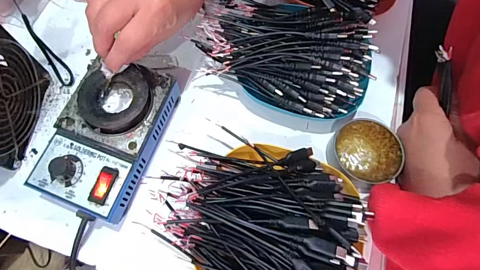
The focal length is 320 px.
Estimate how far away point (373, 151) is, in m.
0.307
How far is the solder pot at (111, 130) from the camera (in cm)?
32.4
